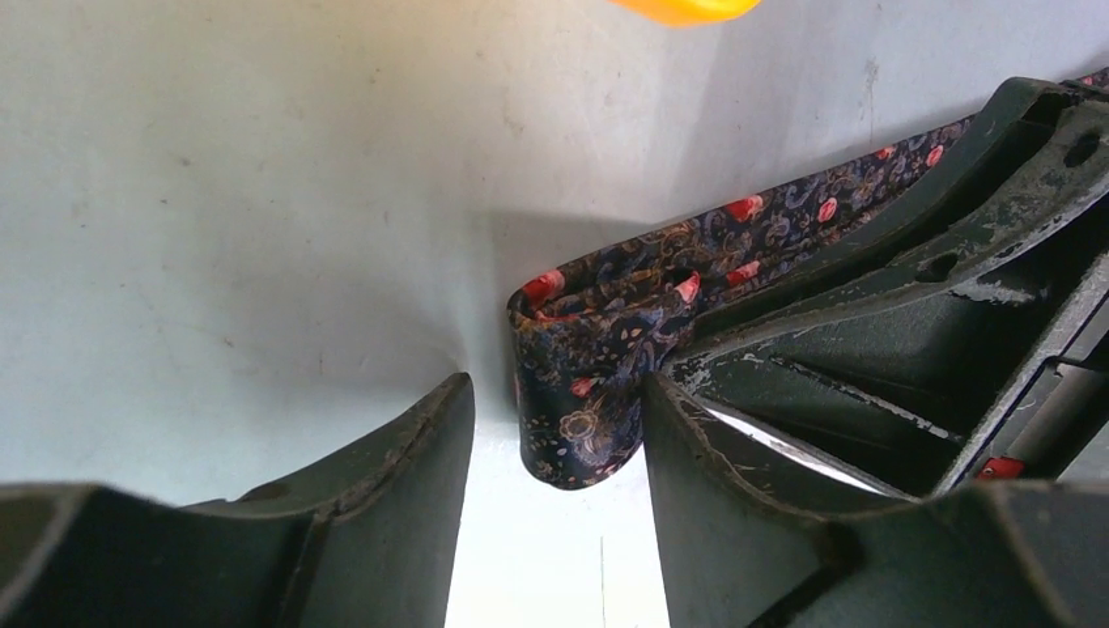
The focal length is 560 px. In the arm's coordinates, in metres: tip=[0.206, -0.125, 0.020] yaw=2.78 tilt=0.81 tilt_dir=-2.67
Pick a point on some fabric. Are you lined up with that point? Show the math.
Fabric: at (602, 314)
Where the gripper would land if it went straight down: (549, 381)
Offset right in the image ≈ 0.007 m
Offset up in the image ≈ 0.021 m
Image right, in the arm's axes = (cos(yaw), sin(yaw)) = (cos(2.78), sin(2.78)) = (-0.935, 0.354)
Image up, in the arm's axes = (-sin(yaw), cos(yaw)) = (-0.354, -0.935)
Move = offset right × image right + offset up × image up = 0.007 × (-0.935, 0.354) + 0.021 × (-0.354, -0.935) = (-0.014, -0.017) m
Goal = tip + move = (0.206, -0.125) + (-0.014, -0.017) = (0.192, -0.142) m
Length of the move = √((-0.014)² + (-0.017)²) = 0.022 m
Lined up (within 0.02 m)? 0.022 ≥ 0.02, so no
